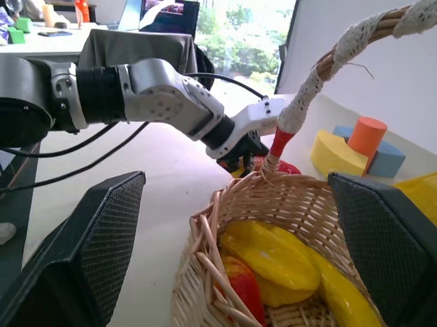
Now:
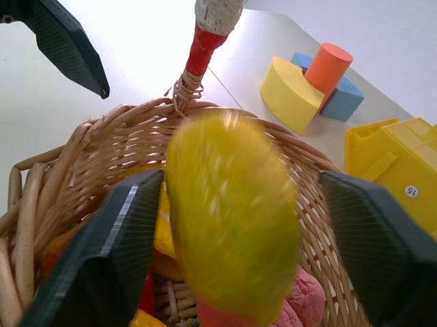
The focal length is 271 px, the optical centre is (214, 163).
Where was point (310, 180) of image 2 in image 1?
hidden
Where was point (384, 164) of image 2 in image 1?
[434, 211]
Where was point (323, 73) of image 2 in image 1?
[363, 140]
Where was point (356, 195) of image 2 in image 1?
on the gripper
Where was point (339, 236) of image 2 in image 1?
on the gripper
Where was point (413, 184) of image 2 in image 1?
out of view
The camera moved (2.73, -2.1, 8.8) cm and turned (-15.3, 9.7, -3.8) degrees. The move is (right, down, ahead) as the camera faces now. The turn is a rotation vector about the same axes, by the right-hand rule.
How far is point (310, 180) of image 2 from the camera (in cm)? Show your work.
Match in image 1: hidden, so can't triangulate
Estimated depth ≈ 19.8 cm
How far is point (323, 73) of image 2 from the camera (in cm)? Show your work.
Match in image 1: (363, 140)
Lens distortion: small
With the camera's turn undone = (363, 140) rotated by (15.3, -9.7, 3.8) degrees = (317, 77)
Shift in x = 317 - 323 = -6 px, too small to triangulate
Estimated depth ≈ 36.7 cm
